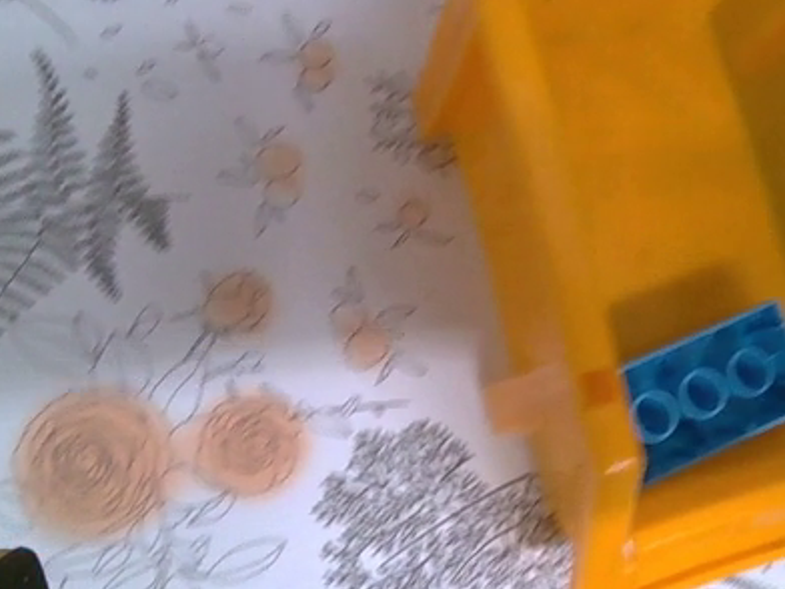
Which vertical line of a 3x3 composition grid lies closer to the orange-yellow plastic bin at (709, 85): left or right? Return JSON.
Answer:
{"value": "right"}
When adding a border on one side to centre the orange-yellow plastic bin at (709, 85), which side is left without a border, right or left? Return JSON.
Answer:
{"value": "left"}
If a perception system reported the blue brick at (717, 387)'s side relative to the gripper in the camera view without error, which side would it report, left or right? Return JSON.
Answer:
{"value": "right"}
